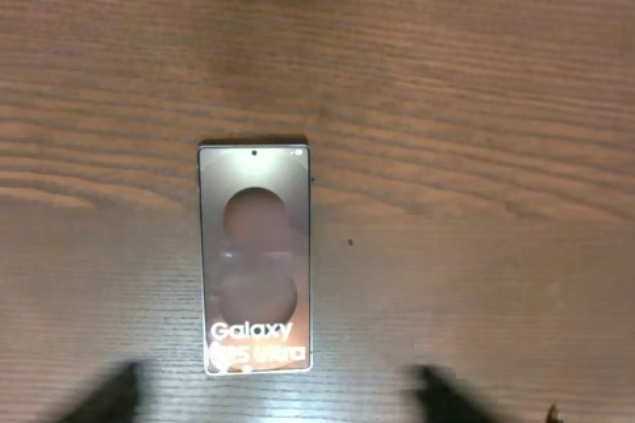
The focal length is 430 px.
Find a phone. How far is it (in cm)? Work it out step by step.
Position in the image: (254, 176)
Endpoints: (254, 145), (257, 373)
Apparent span = sqrt((257 - 254)^2 + (373 - 145)^2) = 228 px
Physical span: about 16.3 cm
Depth = focal length * physical span / apparent span = 430 * 16.3 / 228 = 30.7 cm
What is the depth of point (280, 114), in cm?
30.0
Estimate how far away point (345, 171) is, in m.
0.310
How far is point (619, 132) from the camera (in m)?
0.331
